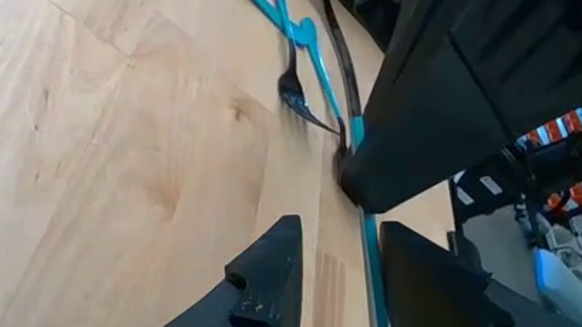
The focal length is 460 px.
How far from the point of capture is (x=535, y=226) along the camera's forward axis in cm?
305.6

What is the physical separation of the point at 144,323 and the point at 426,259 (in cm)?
13.7

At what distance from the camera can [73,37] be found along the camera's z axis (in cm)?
21.2

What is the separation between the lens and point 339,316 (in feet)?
0.879

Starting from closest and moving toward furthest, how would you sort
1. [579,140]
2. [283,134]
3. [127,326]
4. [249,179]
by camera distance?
[127,326]
[249,179]
[283,134]
[579,140]

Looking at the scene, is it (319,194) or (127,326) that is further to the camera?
(319,194)

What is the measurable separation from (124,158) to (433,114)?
14.8cm

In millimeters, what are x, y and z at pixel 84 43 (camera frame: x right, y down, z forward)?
(-96, -56, 215)

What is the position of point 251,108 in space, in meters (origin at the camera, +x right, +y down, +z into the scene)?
(-0.024, -0.034, 0.286)

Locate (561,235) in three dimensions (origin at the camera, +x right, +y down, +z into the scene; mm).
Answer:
(1761, 469, 2948)

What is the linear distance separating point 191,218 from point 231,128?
0.066 m

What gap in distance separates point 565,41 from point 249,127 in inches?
7.69

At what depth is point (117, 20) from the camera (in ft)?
0.771

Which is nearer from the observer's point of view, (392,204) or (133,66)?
(392,204)

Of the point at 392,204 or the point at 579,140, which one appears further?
the point at 579,140

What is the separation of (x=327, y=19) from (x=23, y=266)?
0.331 meters

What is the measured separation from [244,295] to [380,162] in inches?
1.95

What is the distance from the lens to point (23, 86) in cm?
18.5

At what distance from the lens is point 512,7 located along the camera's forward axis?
98 mm

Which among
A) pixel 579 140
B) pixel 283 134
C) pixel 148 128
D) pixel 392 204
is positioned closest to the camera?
pixel 392 204

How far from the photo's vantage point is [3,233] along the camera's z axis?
159 millimetres

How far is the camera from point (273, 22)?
34.6cm

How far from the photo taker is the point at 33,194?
0.562ft
